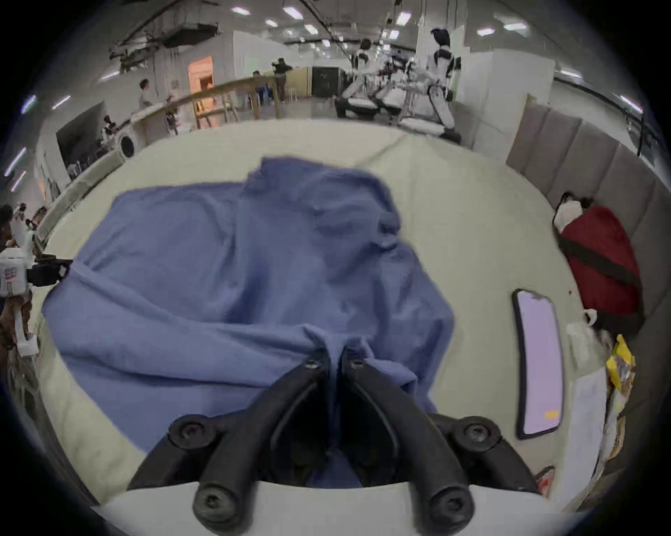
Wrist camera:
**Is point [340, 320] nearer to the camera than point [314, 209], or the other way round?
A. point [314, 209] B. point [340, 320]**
B. point [340, 320]

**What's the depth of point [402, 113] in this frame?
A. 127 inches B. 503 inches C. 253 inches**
A. 127 inches

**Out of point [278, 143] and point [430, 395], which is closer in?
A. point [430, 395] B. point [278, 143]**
A. point [430, 395]

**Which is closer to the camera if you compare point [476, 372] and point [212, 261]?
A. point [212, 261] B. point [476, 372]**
B. point [476, 372]

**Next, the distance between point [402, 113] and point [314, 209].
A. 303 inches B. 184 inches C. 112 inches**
B. 184 inches

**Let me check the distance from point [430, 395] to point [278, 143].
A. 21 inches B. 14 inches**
A. 21 inches

